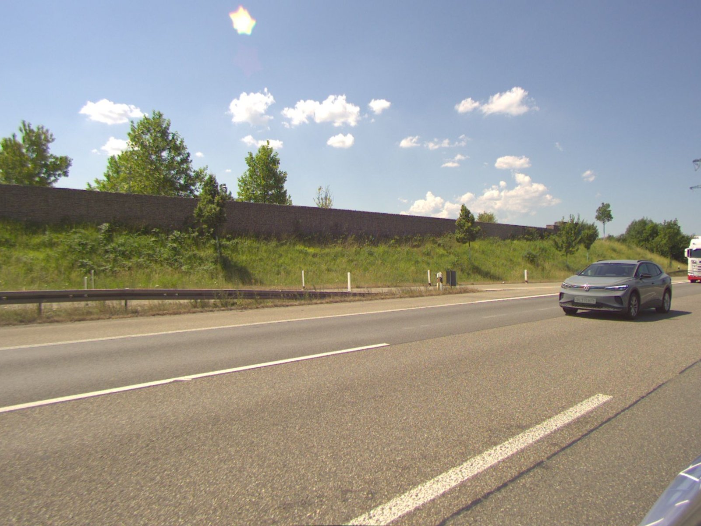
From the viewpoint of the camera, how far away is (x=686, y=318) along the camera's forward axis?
1173 cm

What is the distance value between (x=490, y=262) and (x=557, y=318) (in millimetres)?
30303

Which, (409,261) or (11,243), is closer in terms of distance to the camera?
(11,243)

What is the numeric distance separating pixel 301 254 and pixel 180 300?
17.7 m

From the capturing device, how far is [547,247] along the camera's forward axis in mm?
48715

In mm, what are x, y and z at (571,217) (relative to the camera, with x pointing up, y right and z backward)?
(4658, 23651, -46868)

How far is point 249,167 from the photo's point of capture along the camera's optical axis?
4027cm

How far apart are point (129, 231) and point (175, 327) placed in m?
19.8

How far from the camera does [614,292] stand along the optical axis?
467 inches

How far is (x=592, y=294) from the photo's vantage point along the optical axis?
1214 cm

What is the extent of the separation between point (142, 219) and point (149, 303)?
690 inches

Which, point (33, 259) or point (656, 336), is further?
point (33, 259)

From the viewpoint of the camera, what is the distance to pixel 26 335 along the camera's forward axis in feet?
28.0

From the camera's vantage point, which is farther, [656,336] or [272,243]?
[272,243]

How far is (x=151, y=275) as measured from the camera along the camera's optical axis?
23.9 meters

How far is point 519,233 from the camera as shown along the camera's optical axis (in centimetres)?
5050

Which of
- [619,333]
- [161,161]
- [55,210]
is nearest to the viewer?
[619,333]

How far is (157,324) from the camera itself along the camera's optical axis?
33.3ft

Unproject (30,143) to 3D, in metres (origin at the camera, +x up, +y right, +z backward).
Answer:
(7.01, -19.65, -26.34)

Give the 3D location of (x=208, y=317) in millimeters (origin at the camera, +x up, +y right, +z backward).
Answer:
(-1384, -3773, -11502)

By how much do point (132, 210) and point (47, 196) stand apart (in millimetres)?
4500

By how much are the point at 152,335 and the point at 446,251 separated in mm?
33379

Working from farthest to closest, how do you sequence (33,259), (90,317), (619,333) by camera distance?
(33,259) > (90,317) > (619,333)
